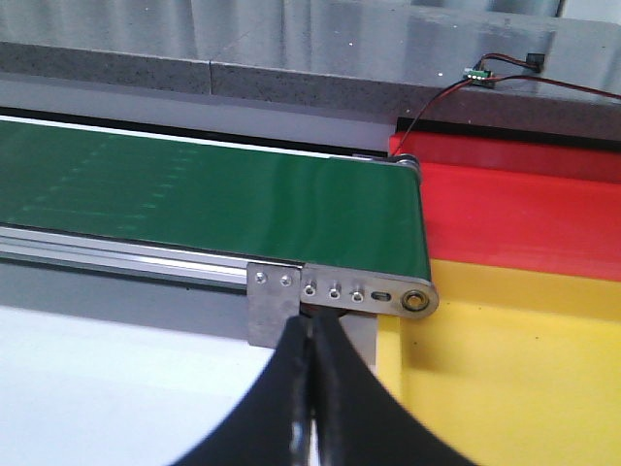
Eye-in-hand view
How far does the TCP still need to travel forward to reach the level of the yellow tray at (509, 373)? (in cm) About 16.0 cm.
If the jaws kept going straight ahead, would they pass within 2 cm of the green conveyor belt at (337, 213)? Nope.
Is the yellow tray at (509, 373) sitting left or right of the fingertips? Right.
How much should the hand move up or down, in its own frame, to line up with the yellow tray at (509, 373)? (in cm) 12.9 cm down.
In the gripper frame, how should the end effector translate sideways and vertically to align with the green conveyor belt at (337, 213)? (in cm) 1.6 cm right / 4.2 cm down.
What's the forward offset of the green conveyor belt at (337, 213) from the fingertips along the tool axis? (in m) About 0.220 m.
